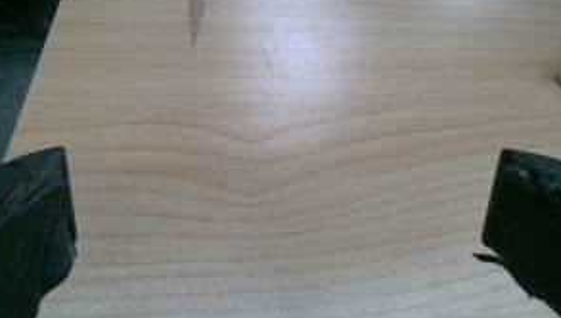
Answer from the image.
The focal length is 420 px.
Prompt: How far is point (397,295) from me, looking through this camera (centimetres)? Reply in plain English.
Response: Maybe 12.9 cm.

Prompt: How far away does point (452,184) sit from the point where this was shot (centimetres)? Reply in plain English.
Response: The camera is 16.1 cm from point (452,184).

Prompt: What is the distance between the camera and point (37,274) (centimetres)? Reply in plain English.
Response: Depth: 7.1 cm.

Prompt: Tell me the distance from the viewpoint to point (401,215). In centimetres, please. Reply in plain English.
Response: Roughly 14.8 cm from the viewpoint.

Prompt: Distance of point (414,64) from the lens (centimetres)? Reply in plain English.
Response: 21.0 cm, roughly.

Prompt: I'm trying to tell which is farther from the camera, point (542,131) or point (221,12). Reply in plain English.
Response: Farther: point (221,12)

